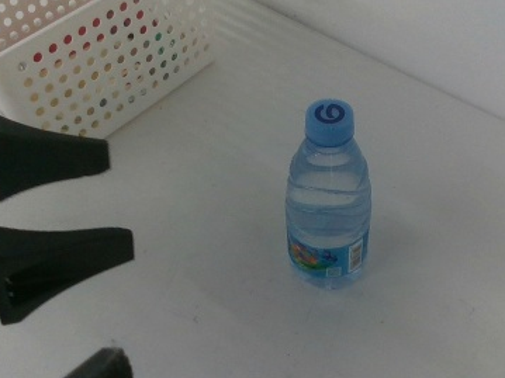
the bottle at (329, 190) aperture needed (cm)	5.9
